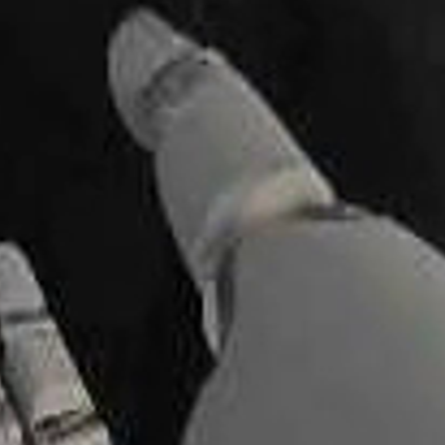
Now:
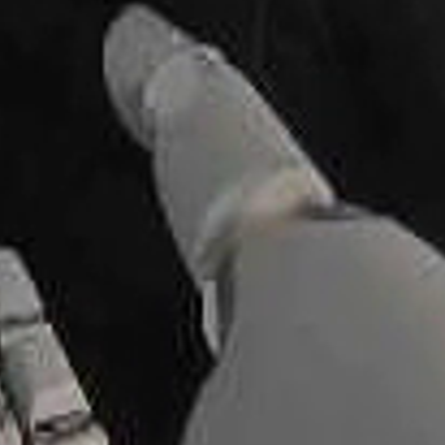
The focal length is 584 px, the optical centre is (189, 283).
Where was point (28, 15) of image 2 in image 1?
out of view
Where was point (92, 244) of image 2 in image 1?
[21, 207]
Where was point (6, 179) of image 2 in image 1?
out of view
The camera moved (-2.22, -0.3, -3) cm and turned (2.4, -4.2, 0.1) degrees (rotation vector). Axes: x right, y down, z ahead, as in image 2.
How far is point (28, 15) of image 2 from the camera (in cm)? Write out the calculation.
In image 1: out of view, so can't triangulate
Depth by eye ≈ 60.6 cm
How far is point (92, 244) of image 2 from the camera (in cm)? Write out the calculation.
In image 1: (21, 207)
Lens distortion: too large to triangulate
Depth by eye ≈ 58.8 cm
